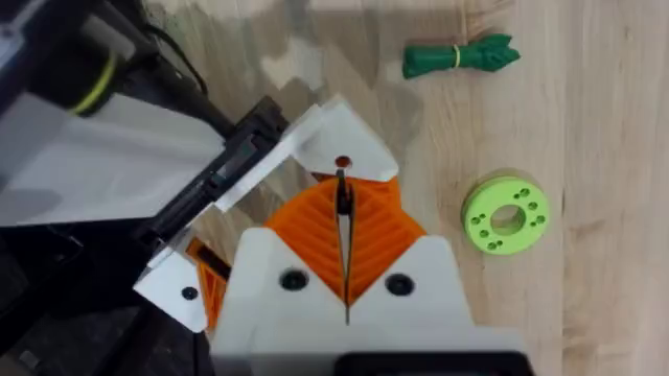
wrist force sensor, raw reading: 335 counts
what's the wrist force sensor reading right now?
The wrist force sensor reads 335 counts.
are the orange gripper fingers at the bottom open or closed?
They look closed, with only a thin gap between them.
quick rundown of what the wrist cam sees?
A light wood surface holds a dark green banded bundle and a lime-green ring with small holes in it. White and orange gripper fingers come up from the bottom, and a second arm with similar white and orange parts reaches in from the left.
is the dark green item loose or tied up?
It's bundled up with a yellowish band around its middle.
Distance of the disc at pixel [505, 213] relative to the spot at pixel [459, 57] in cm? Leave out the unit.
18.2
